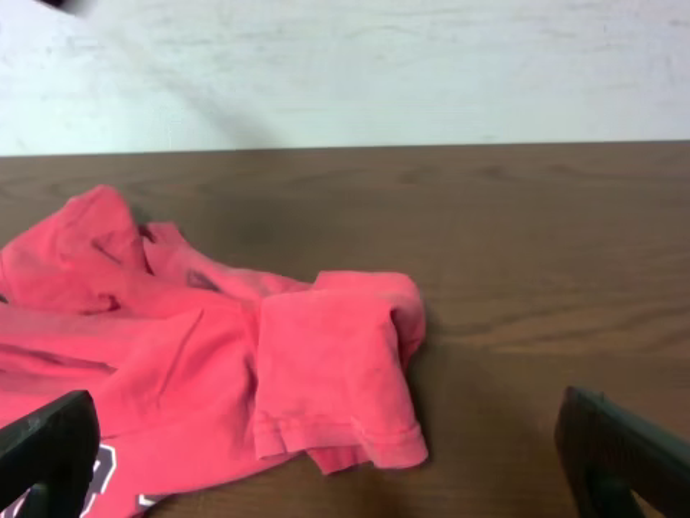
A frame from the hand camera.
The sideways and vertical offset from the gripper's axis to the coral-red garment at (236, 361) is 5.2 cm to the left and 9.9 cm down.
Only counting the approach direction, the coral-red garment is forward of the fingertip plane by 15.2 cm.
